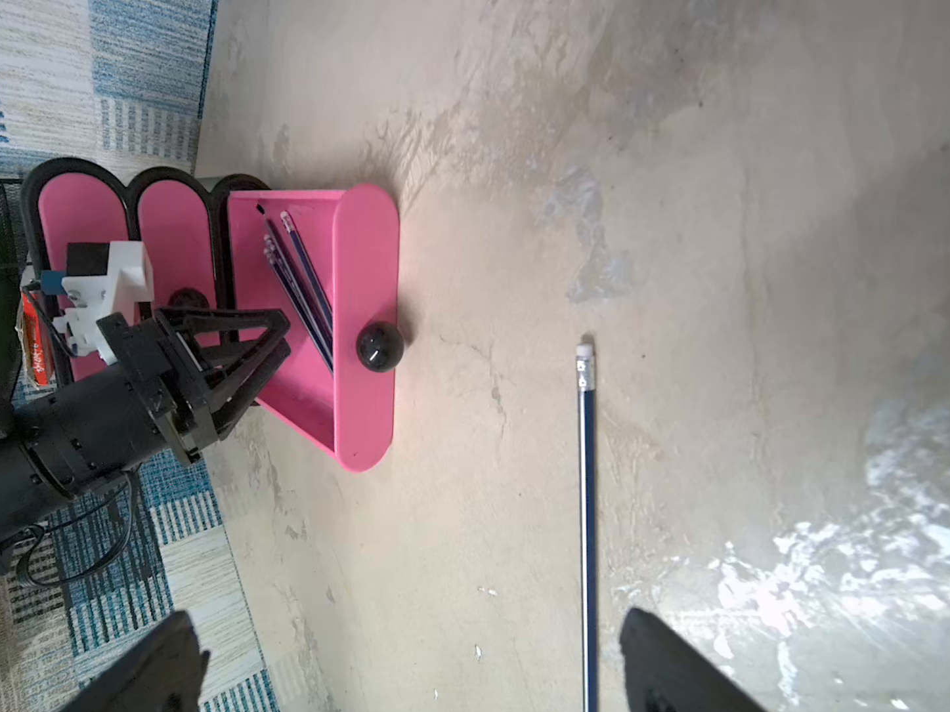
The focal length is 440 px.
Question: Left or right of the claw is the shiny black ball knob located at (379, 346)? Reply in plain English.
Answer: Left, judging by the image.

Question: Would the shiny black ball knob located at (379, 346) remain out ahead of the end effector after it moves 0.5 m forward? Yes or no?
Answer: No

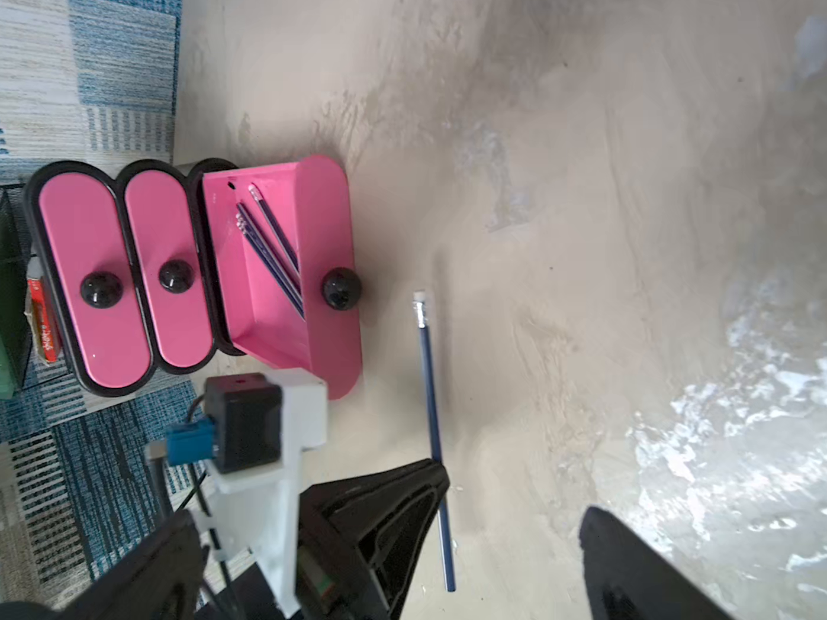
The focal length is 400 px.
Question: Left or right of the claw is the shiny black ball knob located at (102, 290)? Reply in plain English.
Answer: Left, judging by the image.

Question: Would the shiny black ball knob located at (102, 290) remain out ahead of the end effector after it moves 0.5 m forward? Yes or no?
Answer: No

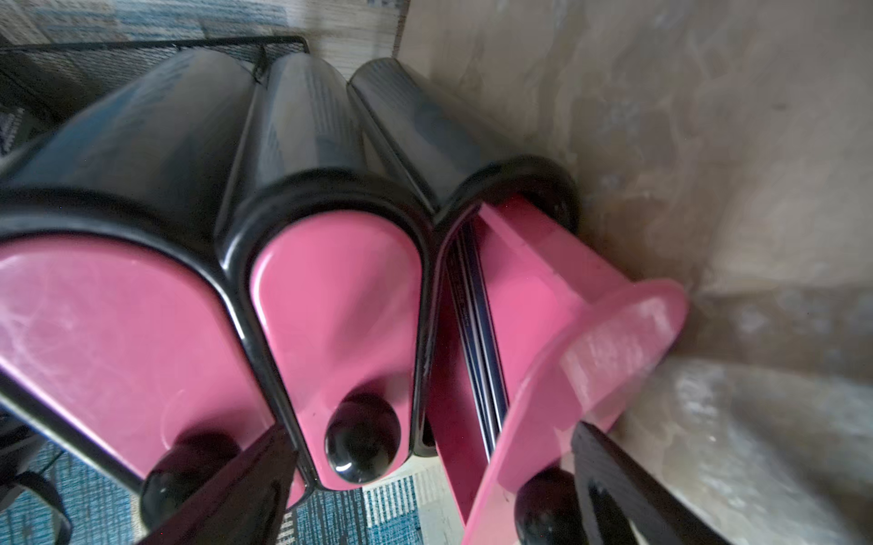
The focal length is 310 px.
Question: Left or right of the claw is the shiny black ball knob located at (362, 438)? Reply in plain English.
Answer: Left, judging by the image.

